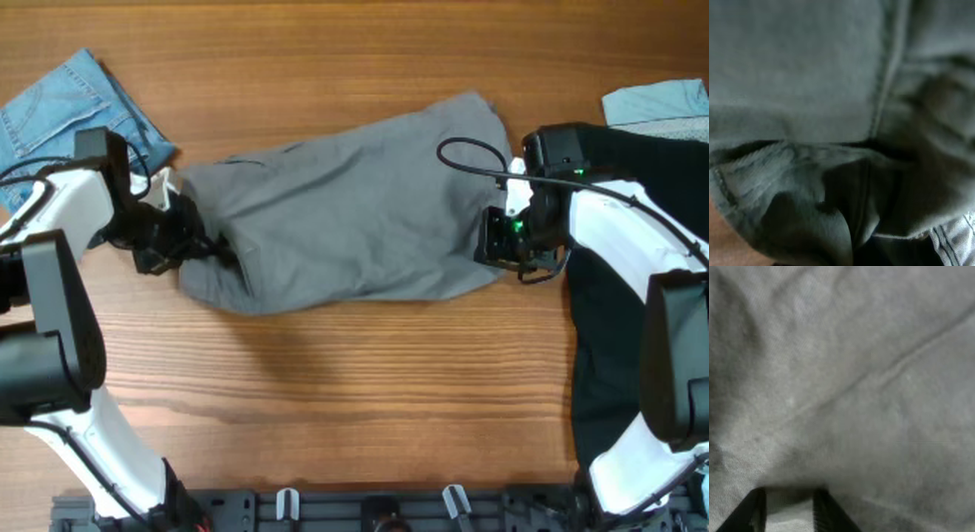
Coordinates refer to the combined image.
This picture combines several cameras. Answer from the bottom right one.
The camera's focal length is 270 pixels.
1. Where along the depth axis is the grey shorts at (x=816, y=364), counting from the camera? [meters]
The grey shorts at (x=816, y=364) sits about 0.085 m away.
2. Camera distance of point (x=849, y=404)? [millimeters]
Estimated at 88 mm.
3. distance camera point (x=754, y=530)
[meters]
That's 0.070 m.
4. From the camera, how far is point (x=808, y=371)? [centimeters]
8.5 cm.
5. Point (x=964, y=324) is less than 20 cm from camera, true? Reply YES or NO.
YES
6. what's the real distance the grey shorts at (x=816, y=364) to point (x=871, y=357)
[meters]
Roughly 0.017 m in a straight line.
